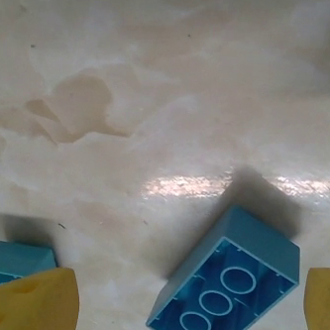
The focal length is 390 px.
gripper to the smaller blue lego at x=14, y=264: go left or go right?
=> Left, no doubt.
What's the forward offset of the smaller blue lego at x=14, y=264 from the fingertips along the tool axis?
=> About 0.069 metres, forward only.
